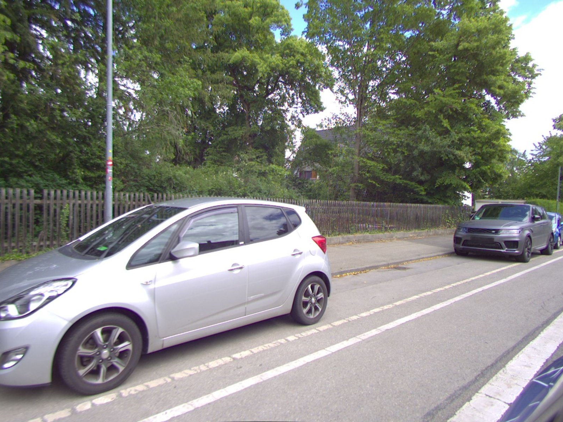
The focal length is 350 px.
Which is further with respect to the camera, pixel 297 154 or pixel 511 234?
pixel 297 154

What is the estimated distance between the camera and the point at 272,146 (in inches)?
1217

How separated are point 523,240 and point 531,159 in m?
44.7

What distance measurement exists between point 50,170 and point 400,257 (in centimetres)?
904

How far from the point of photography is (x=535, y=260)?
35.3 feet

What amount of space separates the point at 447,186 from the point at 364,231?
898 centimetres

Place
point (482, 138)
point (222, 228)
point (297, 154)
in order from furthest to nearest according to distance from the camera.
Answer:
point (297, 154)
point (482, 138)
point (222, 228)

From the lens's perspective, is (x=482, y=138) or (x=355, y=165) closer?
(x=482, y=138)

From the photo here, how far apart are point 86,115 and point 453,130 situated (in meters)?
15.6

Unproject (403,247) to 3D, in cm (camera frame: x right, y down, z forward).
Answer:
(407, 118, 1196)

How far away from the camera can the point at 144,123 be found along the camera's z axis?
26.7 feet

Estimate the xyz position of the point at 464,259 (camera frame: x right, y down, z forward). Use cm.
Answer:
(534, 137, 1054)

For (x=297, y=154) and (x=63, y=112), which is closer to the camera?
(x=63, y=112)

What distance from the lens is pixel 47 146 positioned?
22.6 ft

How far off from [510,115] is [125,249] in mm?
23285

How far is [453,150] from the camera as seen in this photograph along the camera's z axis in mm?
16851

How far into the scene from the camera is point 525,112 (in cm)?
2041

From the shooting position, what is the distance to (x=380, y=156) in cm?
2333

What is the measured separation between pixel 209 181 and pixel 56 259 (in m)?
6.64

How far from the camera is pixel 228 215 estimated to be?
402 cm

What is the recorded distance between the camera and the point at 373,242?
1276 centimetres

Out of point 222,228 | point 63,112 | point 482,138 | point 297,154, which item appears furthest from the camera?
point 297,154

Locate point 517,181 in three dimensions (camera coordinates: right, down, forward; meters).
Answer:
(32.41, -3.96, 49.89)
